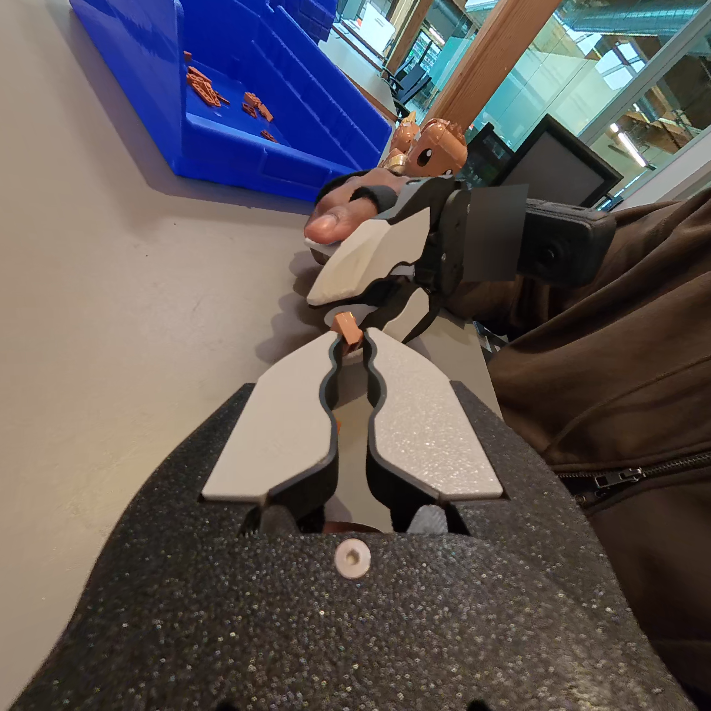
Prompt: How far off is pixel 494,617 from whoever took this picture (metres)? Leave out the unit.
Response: 0.043

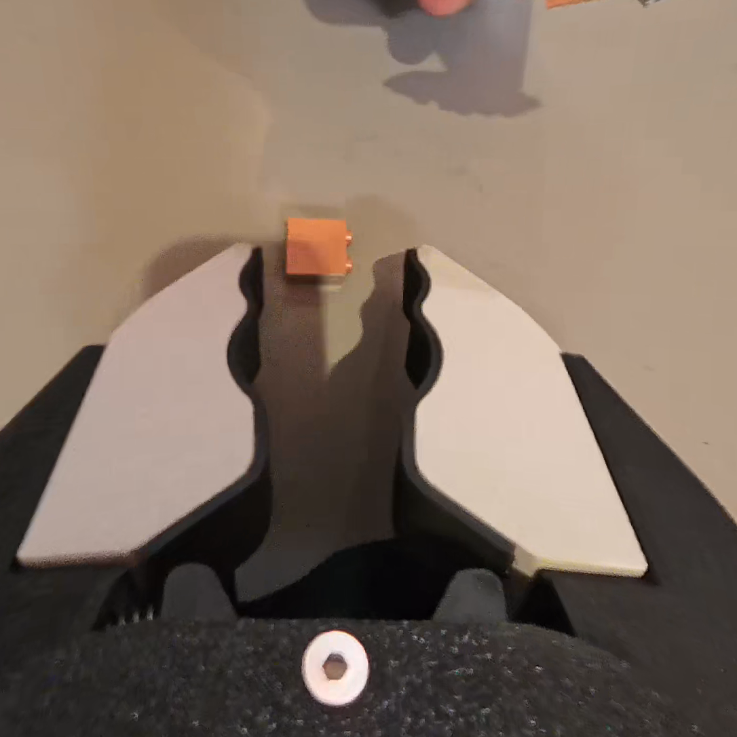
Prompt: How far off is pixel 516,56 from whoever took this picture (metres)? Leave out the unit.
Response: 0.170

